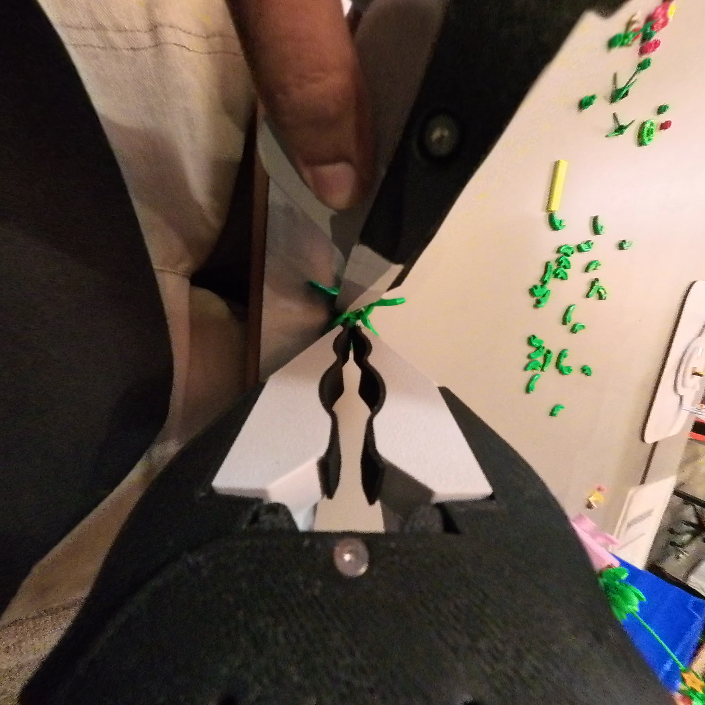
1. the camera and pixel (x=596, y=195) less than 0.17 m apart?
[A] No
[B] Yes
A
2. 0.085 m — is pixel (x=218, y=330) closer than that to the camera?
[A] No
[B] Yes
A
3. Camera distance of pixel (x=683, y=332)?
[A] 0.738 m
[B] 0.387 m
B
